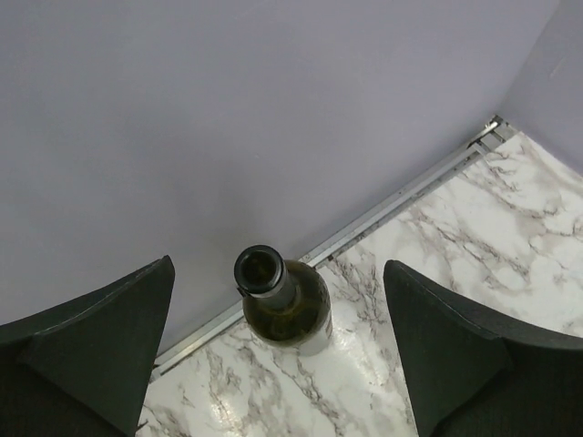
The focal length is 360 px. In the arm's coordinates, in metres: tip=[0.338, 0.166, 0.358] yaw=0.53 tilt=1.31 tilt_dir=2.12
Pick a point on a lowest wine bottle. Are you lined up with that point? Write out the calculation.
Lowest wine bottle: pixel (298, 314)
Where the gripper would land if lowered straight down: (300, 324)
Gap right in the image ≈ -0.002 m
Gap up in the image ≈ 0.007 m
Image right, in the arm's axes = (cos(yaw), sin(yaw)) = (cos(0.53), sin(0.53)) = (0.863, 0.506)
Image up, in the arm's axes = (-sin(yaw), cos(yaw)) = (-0.506, 0.863)
Move = gap right × image right + gap up × image up = -0.002 × (0.863, 0.506) + 0.007 × (-0.506, 0.863) = (-0.005, 0.005) m
New position = tip + move = (0.338, 0.166) + (-0.005, 0.005) = (0.333, 0.171) m
Distance to move = √((-0.005)² + 0.005²) = 0.007 m
Lined up (within 0.02 m)? 0.007 < 0.02, so yes
